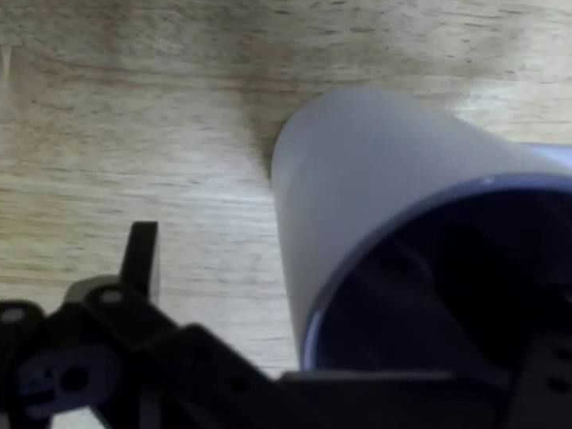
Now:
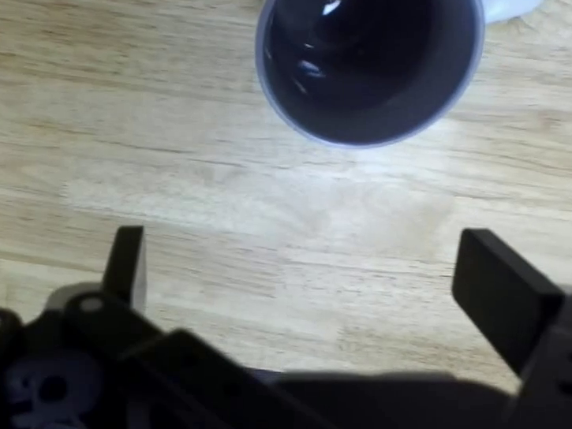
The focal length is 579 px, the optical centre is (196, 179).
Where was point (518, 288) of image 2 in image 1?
on the gripper
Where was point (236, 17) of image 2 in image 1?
[230, 194]
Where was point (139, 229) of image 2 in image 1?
on the gripper
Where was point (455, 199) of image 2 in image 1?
hidden
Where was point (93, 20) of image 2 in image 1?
[34, 207]
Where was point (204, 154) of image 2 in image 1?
hidden
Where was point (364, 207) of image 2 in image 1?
hidden
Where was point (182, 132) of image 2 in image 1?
hidden
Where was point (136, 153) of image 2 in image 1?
hidden
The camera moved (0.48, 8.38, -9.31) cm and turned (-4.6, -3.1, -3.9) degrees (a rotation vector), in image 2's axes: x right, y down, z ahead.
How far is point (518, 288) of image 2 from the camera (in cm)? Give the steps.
Match in image 1: it moves with the camera, so can't triangulate
Depth by eye ≈ 12.9 cm
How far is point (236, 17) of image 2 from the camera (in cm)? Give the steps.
Match in image 1: (230, 194)
Lens distortion: small
Without the rotation = (230, 194) rotated by (4.6, 3.1, 3.9) degrees = (262, 151)
Parallax in y = 151 − 17 = 134 px
Pixels from centre = 151 − 179 = -28 px
Depth = (focal length × move down − pixels from centre × move ahead) / parallax = (579 × 8.38 − (-28) × (-9.31)) / 134 = (4852.02 − 260.68) / 134 = 4591.34 / 134 = 34.3 cm
